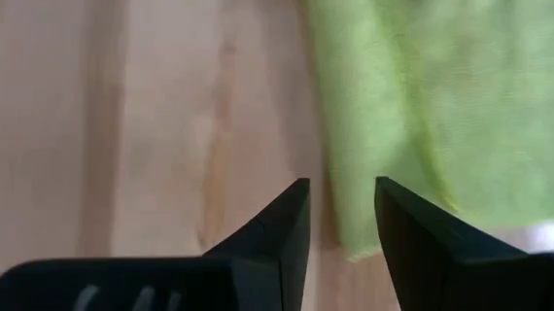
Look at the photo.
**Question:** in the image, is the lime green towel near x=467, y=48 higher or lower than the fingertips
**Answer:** higher

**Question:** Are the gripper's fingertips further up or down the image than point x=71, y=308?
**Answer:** up

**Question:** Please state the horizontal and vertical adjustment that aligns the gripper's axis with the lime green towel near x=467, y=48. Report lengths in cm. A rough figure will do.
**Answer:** 7 centimetres right, then 4 centimetres up

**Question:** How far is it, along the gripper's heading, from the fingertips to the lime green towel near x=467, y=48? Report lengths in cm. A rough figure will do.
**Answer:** 8 centimetres

